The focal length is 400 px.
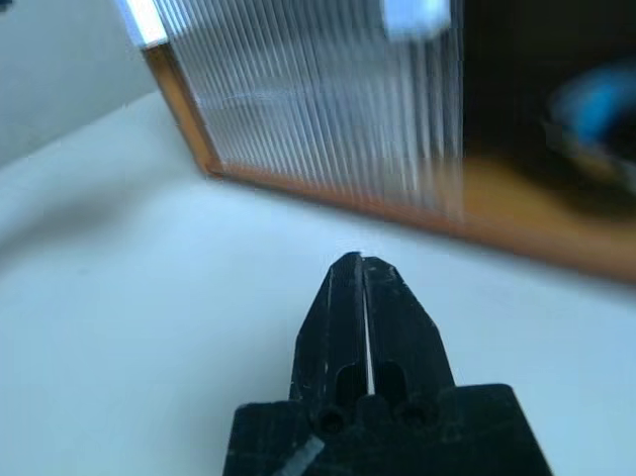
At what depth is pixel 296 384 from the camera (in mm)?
71

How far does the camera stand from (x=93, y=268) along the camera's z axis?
0.283 meters

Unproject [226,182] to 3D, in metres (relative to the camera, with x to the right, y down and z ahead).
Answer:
(-0.073, -0.045, 0.318)

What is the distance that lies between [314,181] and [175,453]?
183mm

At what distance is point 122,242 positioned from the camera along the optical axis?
29.9 cm

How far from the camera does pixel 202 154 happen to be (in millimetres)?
342

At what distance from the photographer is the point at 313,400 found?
66mm

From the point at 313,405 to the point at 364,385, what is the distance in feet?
0.040

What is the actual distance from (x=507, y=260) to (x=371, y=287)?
138 mm

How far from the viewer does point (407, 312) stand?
8.3cm

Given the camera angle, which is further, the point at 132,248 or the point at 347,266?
the point at 132,248

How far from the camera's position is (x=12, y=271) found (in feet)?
1.000

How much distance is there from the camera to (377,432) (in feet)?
0.195

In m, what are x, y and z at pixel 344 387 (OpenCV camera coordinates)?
(0.005, 0.027, 0.071)

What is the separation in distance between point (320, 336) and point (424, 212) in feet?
0.559

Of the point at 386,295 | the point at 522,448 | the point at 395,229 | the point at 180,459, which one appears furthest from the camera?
the point at 395,229

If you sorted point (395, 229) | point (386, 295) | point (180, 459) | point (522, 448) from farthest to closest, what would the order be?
point (395, 229) → point (180, 459) → point (386, 295) → point (522, 448)

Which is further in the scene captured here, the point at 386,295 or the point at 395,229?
the point at 395,229

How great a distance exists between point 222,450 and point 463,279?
5.26 inches

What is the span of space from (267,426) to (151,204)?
300 mm

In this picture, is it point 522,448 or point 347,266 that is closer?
point 522,448

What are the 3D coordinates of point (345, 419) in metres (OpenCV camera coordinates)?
(0.004, 0.029, 0.063)

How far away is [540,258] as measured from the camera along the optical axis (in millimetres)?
197
